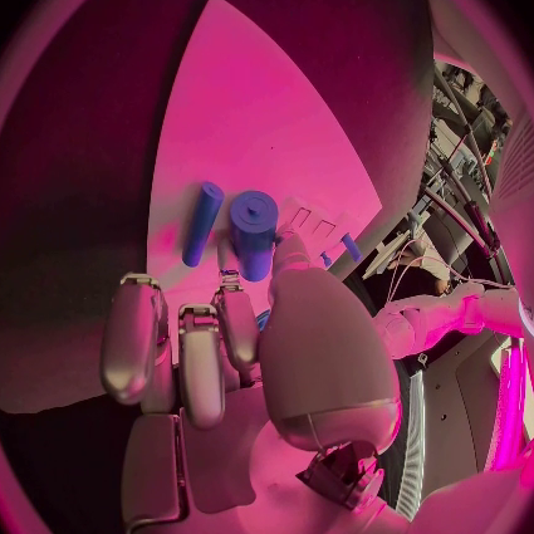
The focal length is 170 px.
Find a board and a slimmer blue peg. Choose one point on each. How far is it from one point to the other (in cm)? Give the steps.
Board: at (259, 126), depth: about 8.1 cm
Slimmer blue peg: at (200, 220), depth: about 9.1 cm
Difference in the image plane: about 5.5 cm
Depth difference = 9.1 - 8.1 = 1.0 cm
Distance = sqrt(difference in the image plane^2 + depth difference^2) = sqrt(5.5^2 + 1.0^2) = 5.6 cm
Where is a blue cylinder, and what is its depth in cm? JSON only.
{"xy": [254, 233], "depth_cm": 10.8}
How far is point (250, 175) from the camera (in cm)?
10.4
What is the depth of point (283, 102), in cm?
7.5
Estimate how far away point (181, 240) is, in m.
0.11
